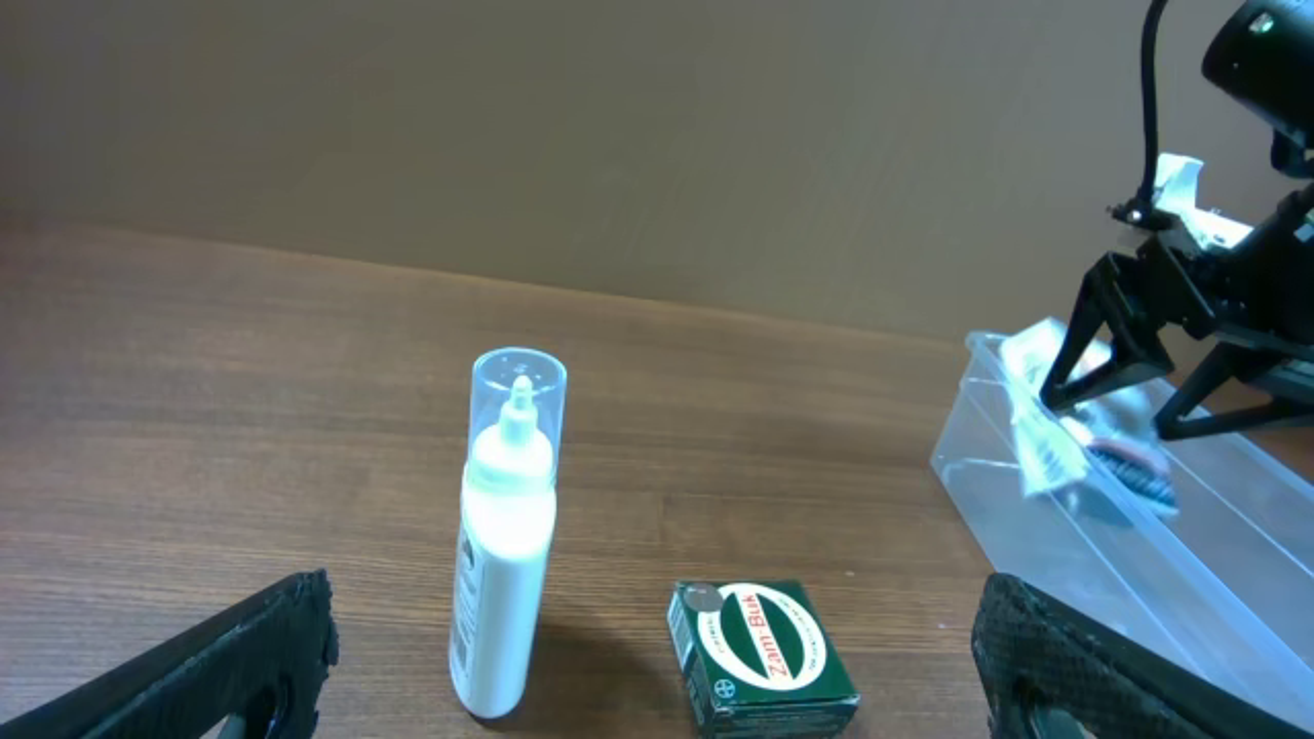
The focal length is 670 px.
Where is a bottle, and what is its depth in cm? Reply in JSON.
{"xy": [518, 393], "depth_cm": 19.4}
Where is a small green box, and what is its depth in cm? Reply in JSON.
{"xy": [768, 686], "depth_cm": 26.0}
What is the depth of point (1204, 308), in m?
0.295
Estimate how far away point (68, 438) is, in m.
0.335
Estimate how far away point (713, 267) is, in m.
0.620
